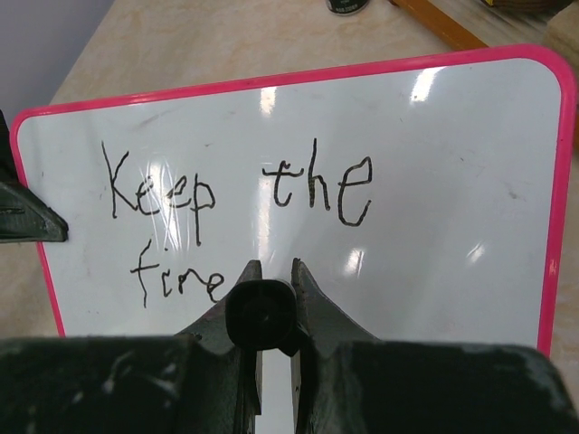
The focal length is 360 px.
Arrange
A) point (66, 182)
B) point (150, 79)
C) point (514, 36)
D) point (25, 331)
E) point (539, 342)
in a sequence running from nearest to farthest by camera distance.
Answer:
1. point (539, 342)
2. point (66, 182)
3. point (514, 36)
4. point (25, 331)
5. point (150, 79)

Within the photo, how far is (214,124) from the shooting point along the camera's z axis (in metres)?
0.209

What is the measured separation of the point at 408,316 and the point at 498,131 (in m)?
0.104

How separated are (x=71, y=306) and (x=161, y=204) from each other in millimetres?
129

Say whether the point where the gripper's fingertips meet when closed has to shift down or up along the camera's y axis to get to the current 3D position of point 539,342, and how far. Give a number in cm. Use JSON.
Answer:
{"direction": "down", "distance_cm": 4.4}

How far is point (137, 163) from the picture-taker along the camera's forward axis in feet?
0.760

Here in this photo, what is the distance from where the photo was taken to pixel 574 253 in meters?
0.266

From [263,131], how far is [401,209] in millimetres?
87

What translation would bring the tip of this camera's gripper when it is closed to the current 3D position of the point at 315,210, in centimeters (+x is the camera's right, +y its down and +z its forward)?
(1.8, -2.6, 5.2)

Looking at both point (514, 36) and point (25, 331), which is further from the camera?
point (25, 331)

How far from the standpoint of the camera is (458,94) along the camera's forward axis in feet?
0.546

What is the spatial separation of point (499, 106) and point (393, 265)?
92 mm

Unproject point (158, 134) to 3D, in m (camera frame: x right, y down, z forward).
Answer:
(-0.082, -0.054, 0.222)

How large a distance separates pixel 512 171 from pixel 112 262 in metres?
0.258

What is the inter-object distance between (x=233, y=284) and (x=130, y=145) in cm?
11.3

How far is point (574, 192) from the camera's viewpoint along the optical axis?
28.0 cm

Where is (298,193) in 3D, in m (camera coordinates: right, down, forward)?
(0.005, -0.015, 0.202)

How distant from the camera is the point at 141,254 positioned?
249mm

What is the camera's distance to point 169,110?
0.708 feet

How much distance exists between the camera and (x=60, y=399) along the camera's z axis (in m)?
0.031

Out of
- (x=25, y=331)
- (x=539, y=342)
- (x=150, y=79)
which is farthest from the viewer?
(x=150, y=79)

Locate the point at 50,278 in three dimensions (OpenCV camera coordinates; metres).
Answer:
(-0.191, 0.046, 0.280)

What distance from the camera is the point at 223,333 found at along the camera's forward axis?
0.262 feet

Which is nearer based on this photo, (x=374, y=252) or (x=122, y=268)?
(x=374, y=252)

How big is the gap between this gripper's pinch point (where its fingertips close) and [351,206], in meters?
0.065

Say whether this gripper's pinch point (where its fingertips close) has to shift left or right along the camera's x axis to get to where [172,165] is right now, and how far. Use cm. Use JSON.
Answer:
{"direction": "left", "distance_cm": 7.1}

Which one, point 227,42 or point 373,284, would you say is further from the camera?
point 227,42
